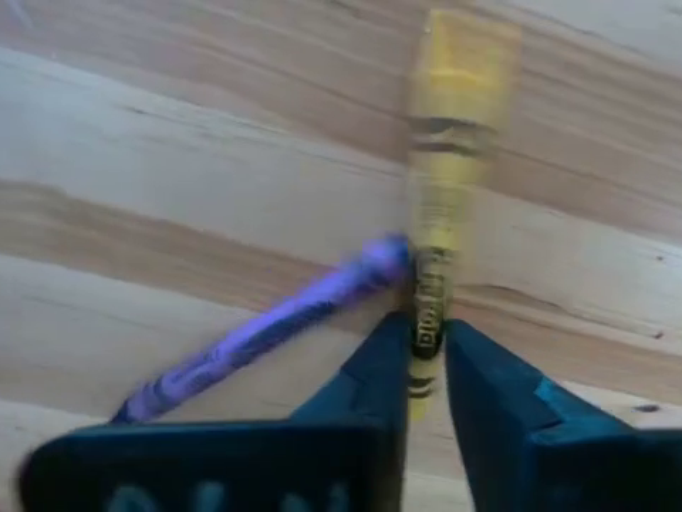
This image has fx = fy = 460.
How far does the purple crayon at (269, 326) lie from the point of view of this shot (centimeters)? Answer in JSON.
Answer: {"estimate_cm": 11.5}
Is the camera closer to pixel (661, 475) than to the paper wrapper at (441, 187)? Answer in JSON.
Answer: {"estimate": true}
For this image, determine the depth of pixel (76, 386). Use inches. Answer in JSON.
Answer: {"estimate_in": 5.0}
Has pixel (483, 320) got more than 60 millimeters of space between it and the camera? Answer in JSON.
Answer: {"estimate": true}
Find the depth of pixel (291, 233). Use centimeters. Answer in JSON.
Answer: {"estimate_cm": 10.5}
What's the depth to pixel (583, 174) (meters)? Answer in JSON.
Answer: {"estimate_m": 0.095}
